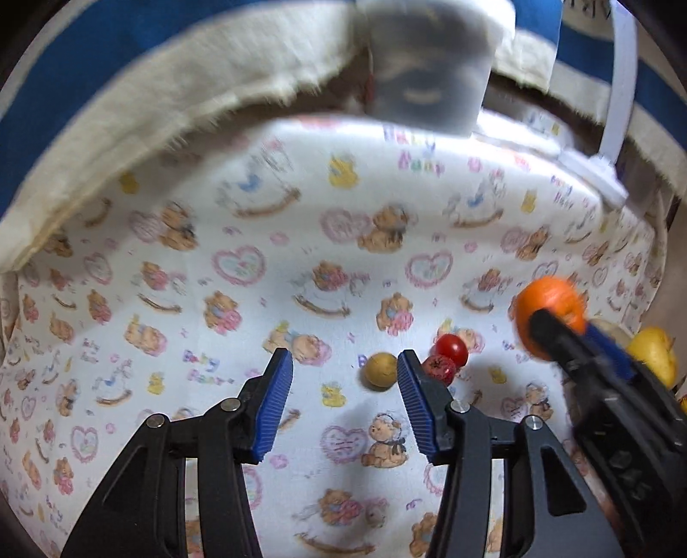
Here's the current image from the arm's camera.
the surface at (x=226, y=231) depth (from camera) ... 147 millimeters.
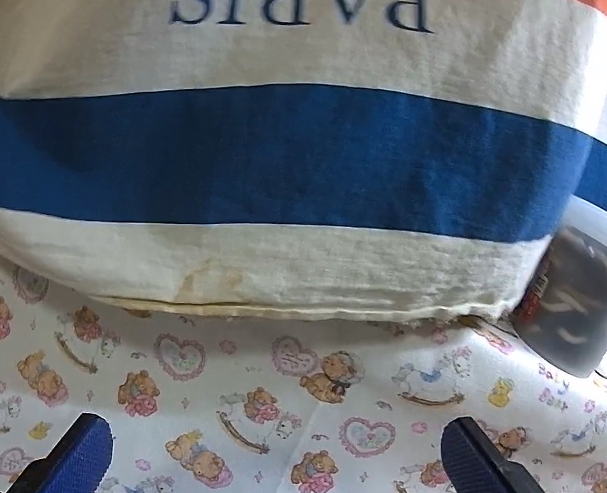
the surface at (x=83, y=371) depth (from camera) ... 235 millimeters.
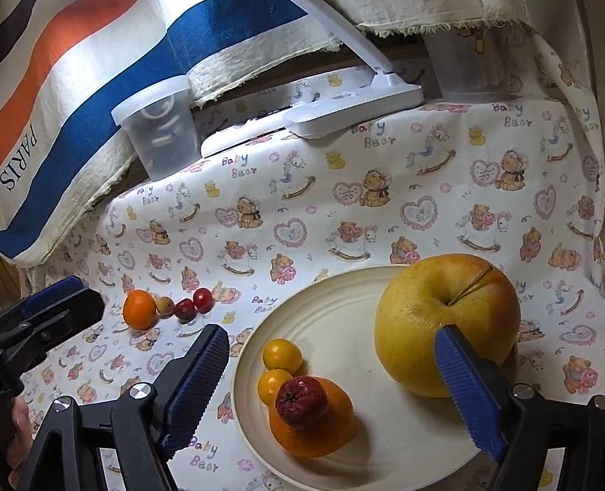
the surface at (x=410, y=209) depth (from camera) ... 280 millimeters.
